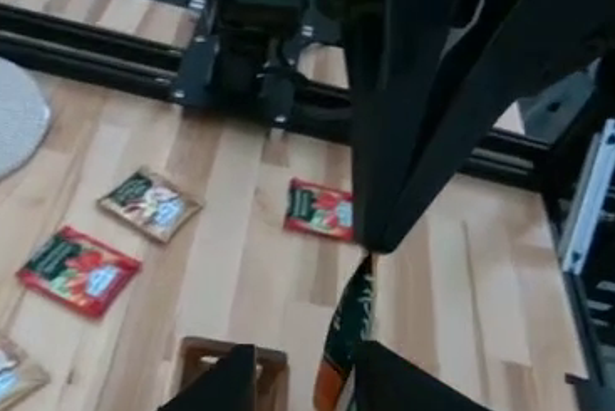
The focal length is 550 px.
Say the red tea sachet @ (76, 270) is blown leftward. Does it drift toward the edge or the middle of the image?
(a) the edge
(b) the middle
a
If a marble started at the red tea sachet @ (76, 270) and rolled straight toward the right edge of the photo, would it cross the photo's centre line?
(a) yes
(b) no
a
